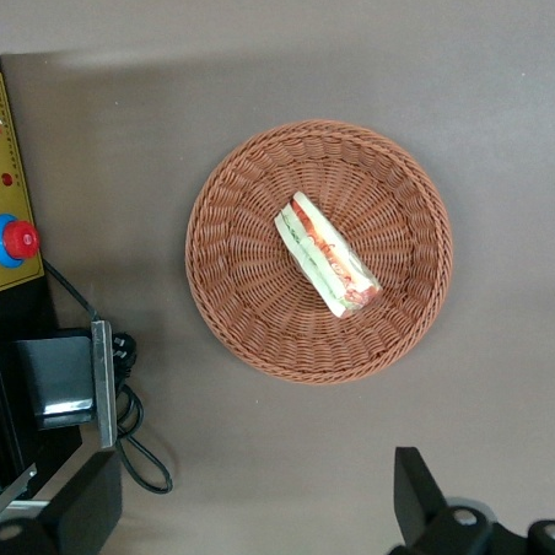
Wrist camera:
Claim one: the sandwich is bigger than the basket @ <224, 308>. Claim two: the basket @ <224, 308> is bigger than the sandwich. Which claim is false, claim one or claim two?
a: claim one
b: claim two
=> a
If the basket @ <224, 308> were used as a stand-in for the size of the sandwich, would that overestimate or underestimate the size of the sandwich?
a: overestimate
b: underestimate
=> a
